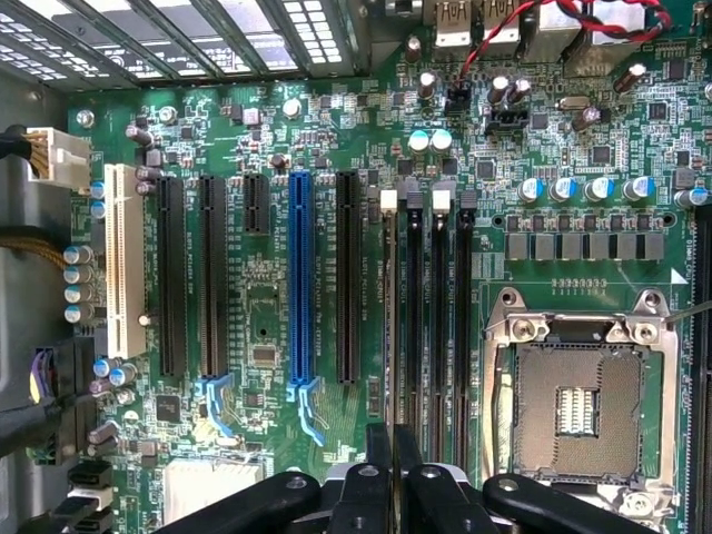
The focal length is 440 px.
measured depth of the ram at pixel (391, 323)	7.3 in.
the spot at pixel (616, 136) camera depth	7.0 in.
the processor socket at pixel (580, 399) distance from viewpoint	7.2 in.
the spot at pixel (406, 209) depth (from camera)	7.4 in.
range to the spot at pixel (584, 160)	7.1 in.
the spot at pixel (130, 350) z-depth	7.7 in.
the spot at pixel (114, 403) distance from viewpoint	8.3 in.
